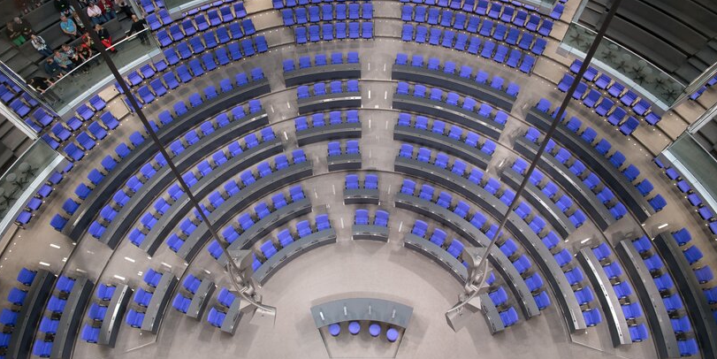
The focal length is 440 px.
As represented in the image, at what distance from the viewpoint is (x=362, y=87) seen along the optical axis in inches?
776

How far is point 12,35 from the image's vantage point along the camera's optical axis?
17211 mm

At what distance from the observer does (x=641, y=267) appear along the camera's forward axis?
1525 centimetres

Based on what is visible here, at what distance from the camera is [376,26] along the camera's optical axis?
21.6 meters

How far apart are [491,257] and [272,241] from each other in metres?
7.98

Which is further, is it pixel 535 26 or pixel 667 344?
pixel 535 26

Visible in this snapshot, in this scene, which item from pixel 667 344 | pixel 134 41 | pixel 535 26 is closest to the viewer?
pixel 667 344

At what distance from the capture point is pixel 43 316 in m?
14.8

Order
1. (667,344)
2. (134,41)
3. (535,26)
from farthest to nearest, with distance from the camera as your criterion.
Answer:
(535,26) → (134,41) → (667,344)

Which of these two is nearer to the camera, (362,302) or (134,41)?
(362,302)

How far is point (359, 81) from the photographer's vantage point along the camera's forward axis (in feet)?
65.0

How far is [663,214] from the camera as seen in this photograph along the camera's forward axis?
53.7 feet

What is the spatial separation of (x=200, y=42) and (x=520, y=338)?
17767 mm

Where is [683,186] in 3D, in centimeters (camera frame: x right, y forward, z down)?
(1217, 1649, 25)

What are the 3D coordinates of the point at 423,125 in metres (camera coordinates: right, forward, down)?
(2.71, 18.24, -2.25)

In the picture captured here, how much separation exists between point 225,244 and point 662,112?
1636cm

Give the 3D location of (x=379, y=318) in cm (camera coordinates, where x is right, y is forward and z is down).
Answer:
(69, 1425, 450)

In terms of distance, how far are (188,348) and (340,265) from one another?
227 inches

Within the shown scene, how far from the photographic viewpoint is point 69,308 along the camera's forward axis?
14.5 m

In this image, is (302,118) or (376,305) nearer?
(376,305)

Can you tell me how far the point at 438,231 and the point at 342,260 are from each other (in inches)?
143

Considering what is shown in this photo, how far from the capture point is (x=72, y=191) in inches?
674

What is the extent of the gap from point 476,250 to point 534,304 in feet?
18.9
